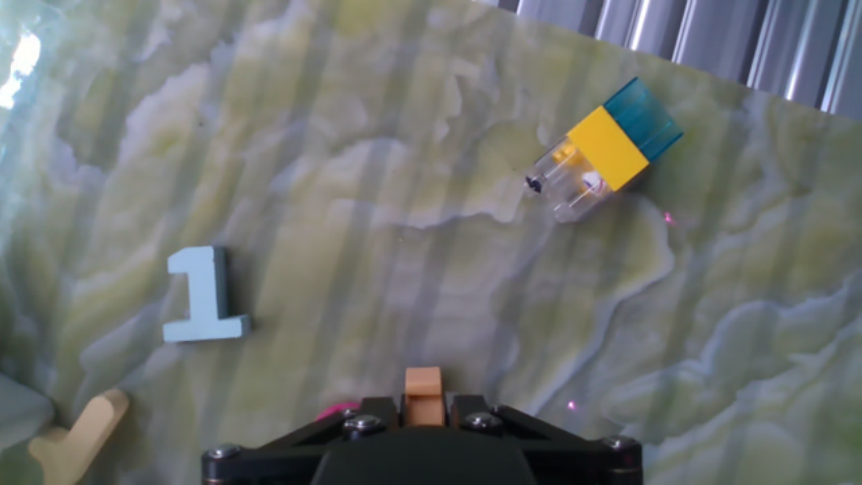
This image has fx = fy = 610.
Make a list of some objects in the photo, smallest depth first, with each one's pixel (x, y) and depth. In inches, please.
1. yellow and teal sharpener: [612, 146]; 10.1 in
2. gray plastic object: [24, 411]; 10.1 in
3. light blue number one: [204, 267]; 10.4 in

